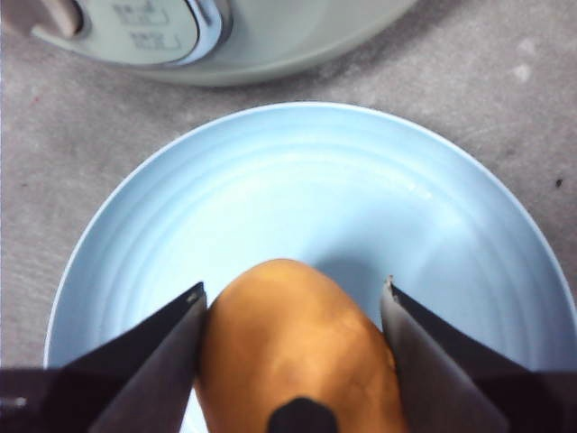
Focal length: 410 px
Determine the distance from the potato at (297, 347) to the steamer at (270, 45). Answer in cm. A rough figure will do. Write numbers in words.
Twelve centimetres
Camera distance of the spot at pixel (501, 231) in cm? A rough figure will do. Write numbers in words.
Sixteen centimetres
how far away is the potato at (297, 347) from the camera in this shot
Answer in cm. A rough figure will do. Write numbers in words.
Nine centimetres
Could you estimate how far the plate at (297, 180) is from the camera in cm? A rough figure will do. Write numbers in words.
Nineteen centimetres
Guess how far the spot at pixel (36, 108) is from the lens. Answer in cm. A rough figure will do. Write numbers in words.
Twenty-two centimetres
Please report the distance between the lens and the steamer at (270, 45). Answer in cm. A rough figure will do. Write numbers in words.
Sixteen centimetres
